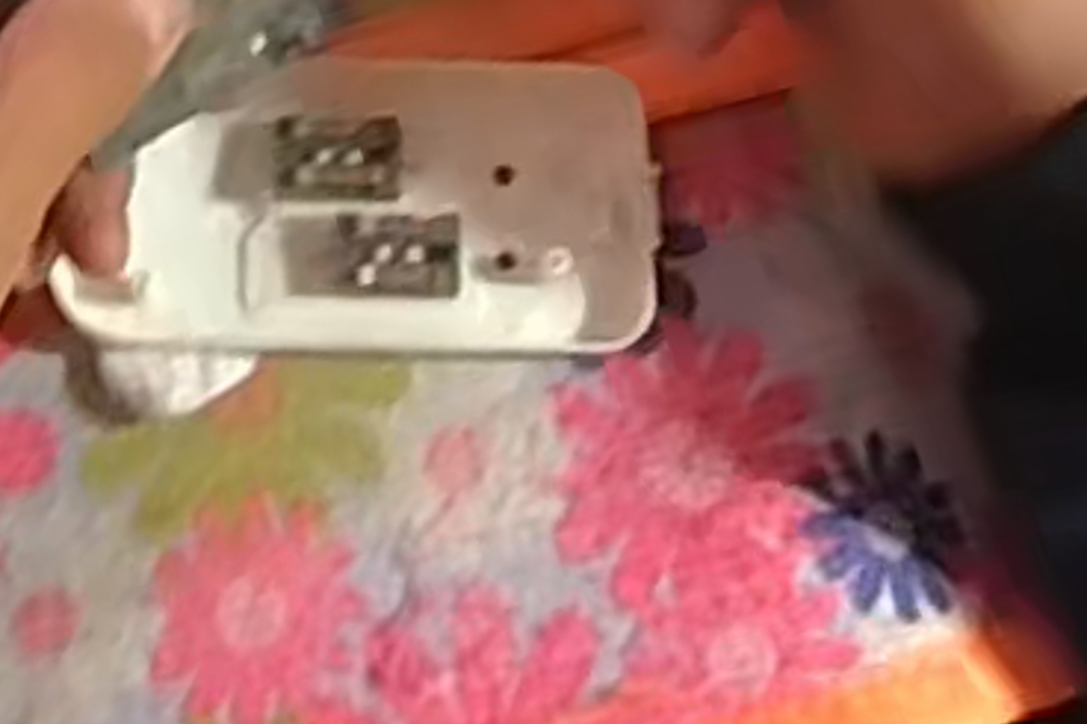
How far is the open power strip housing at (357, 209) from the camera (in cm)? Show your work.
Edges: (49, 275), (657, 286)
Physical size ~ 12.1 cm
Size in the image = sqrt((657 - 49)**2 + (286 - 275)**2) = 608 px
Focal length ~ 1670 px
Depth = focal length * physical size / size in the image = 1670 * 12.1 / 608 = 33.2 cm
